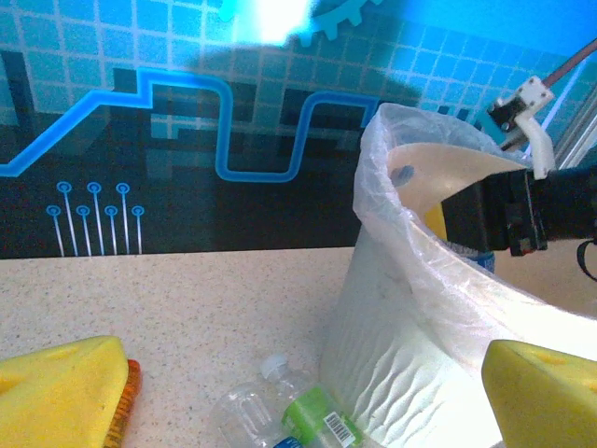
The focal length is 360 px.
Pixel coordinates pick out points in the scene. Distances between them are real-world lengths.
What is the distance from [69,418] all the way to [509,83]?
27.94 inches

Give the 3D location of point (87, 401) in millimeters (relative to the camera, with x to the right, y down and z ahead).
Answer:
(-47, 39, 79)

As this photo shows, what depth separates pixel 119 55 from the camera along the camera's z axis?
1.379 feet

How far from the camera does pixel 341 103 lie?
53.7 centimetres

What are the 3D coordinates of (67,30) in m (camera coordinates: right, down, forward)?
(-0.252, -0.211, 0.392)

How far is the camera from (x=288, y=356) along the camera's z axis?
1.633ft

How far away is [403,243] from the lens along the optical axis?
0.838ft

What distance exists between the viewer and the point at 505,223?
296 mm

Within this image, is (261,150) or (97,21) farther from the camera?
(261,150)

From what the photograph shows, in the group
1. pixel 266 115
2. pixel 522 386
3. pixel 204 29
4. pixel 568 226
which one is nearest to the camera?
pixel 522 386

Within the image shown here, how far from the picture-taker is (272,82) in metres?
0.490

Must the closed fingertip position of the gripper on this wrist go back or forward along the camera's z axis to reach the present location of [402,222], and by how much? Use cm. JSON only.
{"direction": "forward", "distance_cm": 16.2}

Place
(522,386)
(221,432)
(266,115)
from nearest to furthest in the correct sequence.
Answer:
(522,386) → (221,432) → (266,115)

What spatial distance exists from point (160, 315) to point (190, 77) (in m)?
0.322

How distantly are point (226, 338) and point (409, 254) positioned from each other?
33.5 centimetres

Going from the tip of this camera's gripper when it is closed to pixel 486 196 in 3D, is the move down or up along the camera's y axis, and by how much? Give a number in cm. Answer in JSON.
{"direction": "up", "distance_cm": 5.7}

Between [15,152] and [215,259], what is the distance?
1.022 feet

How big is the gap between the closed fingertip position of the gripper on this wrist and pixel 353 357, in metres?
0.306

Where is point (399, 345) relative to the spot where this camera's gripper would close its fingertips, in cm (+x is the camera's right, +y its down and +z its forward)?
(8.4, 6.8, 21.0)

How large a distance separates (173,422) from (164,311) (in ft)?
0.519

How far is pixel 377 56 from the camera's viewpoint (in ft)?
1.669

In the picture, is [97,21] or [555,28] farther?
[555,28]

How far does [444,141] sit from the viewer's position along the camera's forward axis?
0.423 m

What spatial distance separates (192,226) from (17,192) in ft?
0.774

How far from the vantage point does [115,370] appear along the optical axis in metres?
0.090

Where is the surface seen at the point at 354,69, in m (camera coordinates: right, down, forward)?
(0.080, -0.217, 0.511)

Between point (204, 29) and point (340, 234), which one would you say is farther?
point (340, 234)
